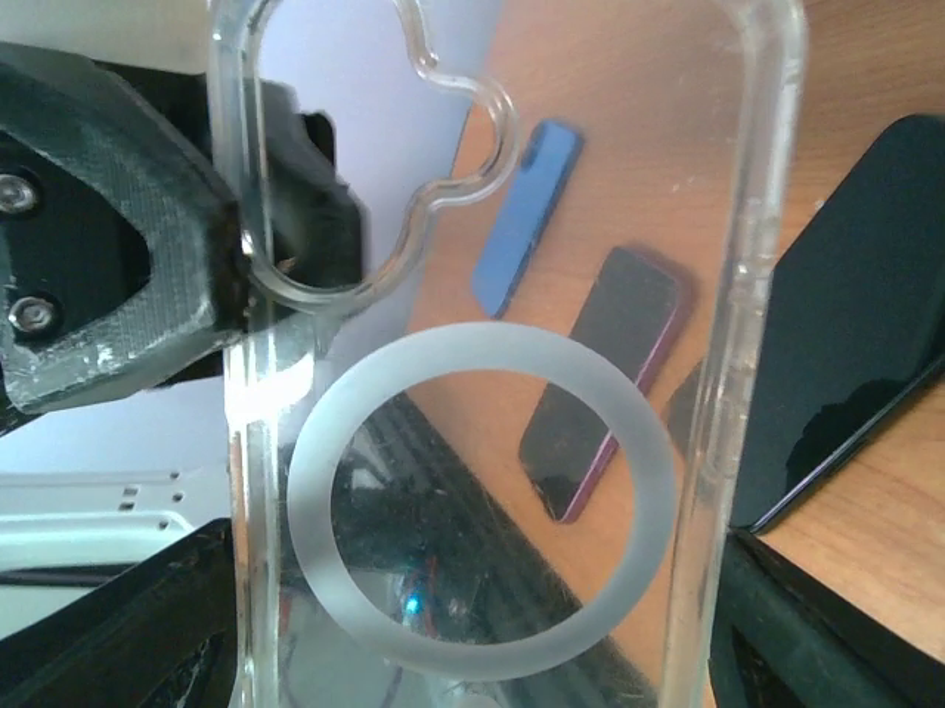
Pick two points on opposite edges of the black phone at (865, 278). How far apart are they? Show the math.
True size: about 11.8 cm
Edges: (831, 472), (892, 126)
Size in pixels = sqrt((892 - 831)^2 + (472 - 126)^2) = 351 px
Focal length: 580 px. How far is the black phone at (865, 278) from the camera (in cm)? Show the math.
Depth = focal length * true size / size in pixels = 580 * 11.8 / 351 = 19.5 cm
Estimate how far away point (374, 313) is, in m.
0.080
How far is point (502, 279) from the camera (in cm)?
8.1
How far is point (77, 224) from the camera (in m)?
0.103
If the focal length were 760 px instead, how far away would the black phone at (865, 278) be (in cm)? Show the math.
Depth = focal length * true size / size in pixels = 760 * 11.8 / 351 = 25.5 cm
